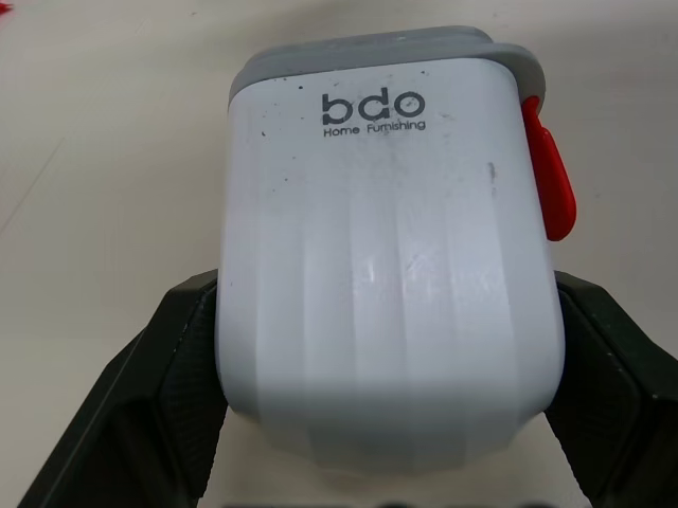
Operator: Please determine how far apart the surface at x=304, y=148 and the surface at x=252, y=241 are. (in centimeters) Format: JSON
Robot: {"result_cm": 2.0}
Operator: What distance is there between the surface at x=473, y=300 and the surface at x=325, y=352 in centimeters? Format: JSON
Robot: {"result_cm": 2.4}
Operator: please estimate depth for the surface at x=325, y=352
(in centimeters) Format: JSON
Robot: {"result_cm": 6.3}
